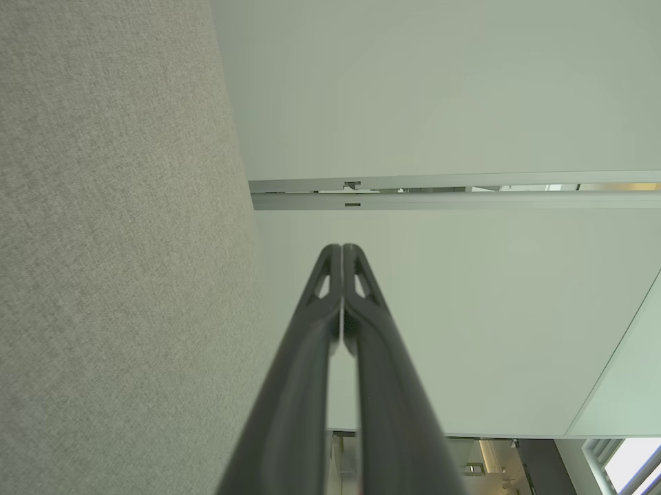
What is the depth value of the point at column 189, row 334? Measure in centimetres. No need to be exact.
Around 28 centimetres.
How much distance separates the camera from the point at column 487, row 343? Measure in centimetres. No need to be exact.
Around 96 centimetres.
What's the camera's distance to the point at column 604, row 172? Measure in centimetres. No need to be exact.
Around 68 centimetres.
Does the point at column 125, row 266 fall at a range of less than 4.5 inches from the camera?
No.
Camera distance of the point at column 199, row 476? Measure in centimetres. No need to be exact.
Around 29 centimetres.
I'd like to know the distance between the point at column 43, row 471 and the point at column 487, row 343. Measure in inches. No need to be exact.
Around 40 inches.
